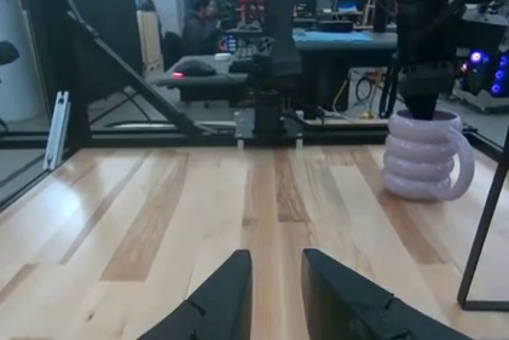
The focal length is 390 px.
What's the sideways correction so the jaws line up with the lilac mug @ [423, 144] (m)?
right: 0.211

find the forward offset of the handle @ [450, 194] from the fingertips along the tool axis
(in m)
0.340

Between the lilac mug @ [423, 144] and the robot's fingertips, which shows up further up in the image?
the lilac mug @ [423, 144]

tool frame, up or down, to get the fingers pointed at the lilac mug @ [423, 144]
down

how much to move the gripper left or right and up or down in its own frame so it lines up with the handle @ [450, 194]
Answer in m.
right: 0.240, down: 0.105

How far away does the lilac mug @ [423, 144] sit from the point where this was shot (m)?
0.471

